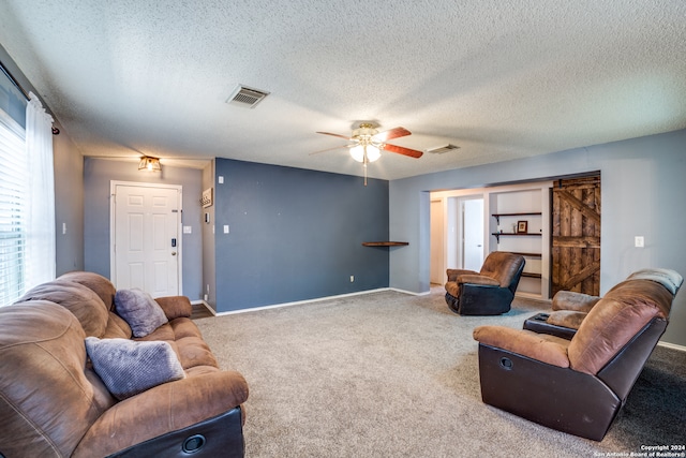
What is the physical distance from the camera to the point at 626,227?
12.3ft

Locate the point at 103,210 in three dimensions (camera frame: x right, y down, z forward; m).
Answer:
(-3.62, -0.28, 4.84)

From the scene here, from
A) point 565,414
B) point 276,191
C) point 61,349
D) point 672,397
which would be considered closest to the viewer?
point 61,349

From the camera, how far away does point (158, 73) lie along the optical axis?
219 cm

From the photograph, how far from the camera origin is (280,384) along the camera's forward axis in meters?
2.61

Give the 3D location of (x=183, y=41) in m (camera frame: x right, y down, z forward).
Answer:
(-0.90, -1.07, 1.82)

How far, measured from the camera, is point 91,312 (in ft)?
6.14

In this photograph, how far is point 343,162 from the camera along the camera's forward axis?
5086 mm

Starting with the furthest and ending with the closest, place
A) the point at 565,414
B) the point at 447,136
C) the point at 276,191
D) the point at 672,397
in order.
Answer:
1. the point at 276,191
2. the point at 447,136
3. the point at 672,397
4. the point at 565,414

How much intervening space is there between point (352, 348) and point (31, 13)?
3.38 meters

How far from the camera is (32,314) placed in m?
1.28

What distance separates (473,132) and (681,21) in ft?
6.11

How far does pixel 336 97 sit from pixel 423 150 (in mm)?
2073

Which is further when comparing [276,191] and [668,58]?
[276,191]

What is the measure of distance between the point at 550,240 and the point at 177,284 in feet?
21.2

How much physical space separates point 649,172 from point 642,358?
2.90 metres

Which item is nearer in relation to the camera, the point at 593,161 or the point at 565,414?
the point at 565,414

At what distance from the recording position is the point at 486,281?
457 centimetres

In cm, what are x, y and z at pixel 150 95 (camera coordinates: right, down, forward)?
(-153, -106, 255)

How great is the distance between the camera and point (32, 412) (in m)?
1.03

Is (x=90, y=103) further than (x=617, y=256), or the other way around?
(x=617, y=256)

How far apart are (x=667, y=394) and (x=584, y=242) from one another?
3362 millimetres

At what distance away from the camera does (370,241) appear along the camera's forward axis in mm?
6484
